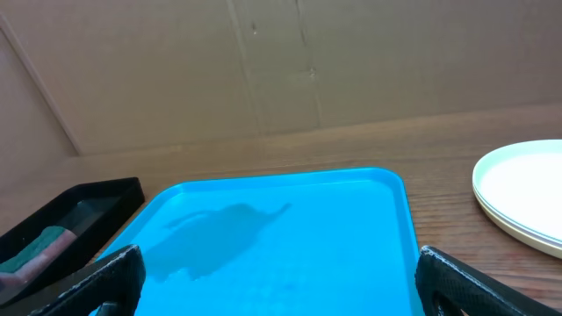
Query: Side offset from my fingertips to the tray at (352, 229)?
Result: 8.8 centimeters to the right
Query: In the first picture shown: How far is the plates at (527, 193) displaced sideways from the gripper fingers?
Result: 27.6 centimeters to the right
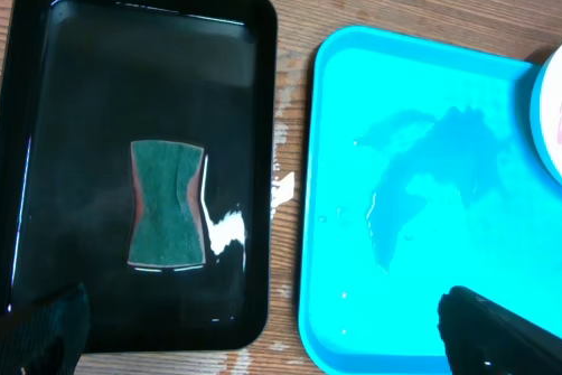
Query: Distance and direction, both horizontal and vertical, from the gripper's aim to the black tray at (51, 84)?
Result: 16.6 centimeters to the left and 1.1 centimeters up
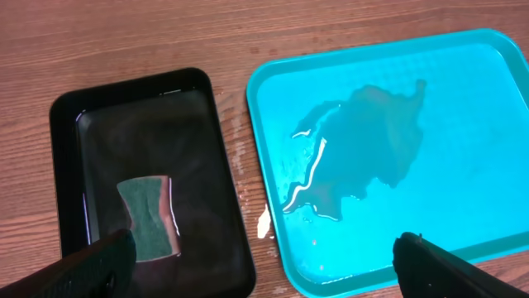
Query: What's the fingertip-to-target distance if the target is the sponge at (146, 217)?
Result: about 24.2 centimeters
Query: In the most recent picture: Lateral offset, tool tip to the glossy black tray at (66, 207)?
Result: 21.7 centimeters to the left
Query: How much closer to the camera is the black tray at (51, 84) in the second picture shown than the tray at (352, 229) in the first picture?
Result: 6.2 centimeters
